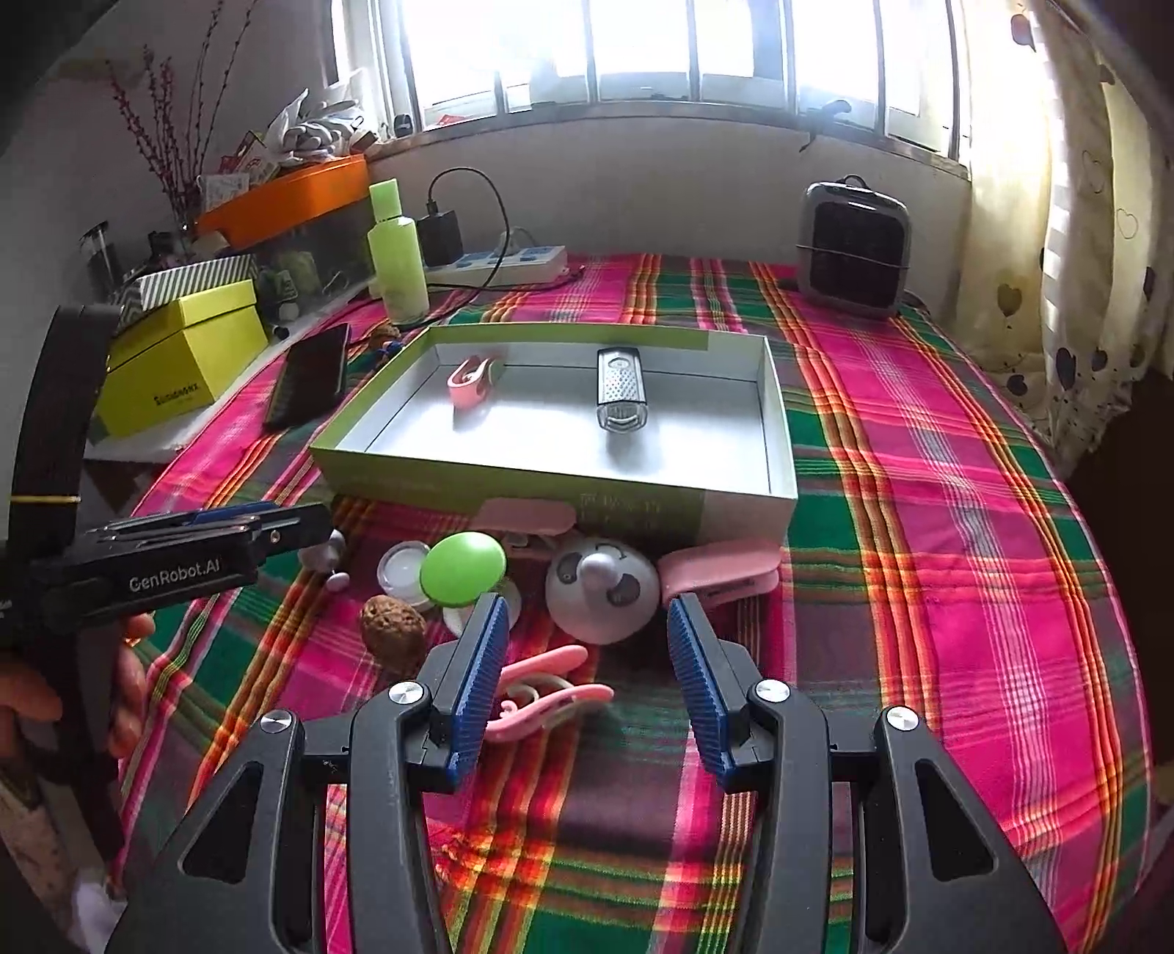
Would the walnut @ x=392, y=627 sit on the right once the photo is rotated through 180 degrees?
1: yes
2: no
1
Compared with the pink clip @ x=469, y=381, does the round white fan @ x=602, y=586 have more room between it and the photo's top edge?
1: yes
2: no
1
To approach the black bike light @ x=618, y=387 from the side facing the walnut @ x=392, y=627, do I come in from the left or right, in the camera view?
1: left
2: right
1
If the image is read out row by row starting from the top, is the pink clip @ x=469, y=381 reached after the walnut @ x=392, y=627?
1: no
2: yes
1
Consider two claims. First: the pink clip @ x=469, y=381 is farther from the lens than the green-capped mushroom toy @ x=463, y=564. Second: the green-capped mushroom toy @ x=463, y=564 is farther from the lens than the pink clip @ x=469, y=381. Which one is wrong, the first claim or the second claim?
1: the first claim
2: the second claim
2
